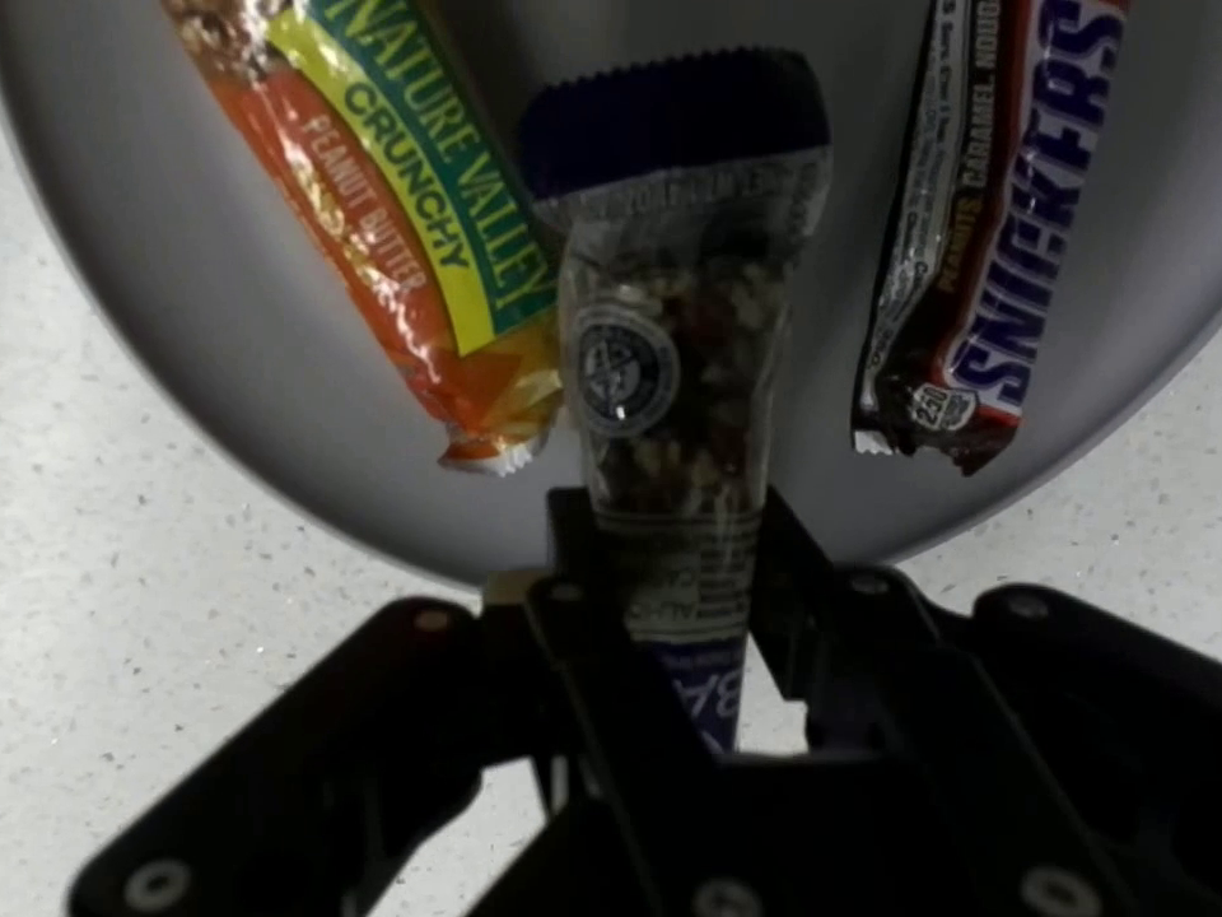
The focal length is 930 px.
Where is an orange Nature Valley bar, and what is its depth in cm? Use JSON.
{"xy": [399, 229], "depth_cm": 17.0}
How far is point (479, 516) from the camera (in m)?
0.22
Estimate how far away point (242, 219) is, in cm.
18.7
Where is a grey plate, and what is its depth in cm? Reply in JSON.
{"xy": [284, 408], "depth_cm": 20.1}
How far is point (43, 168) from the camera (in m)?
0.17
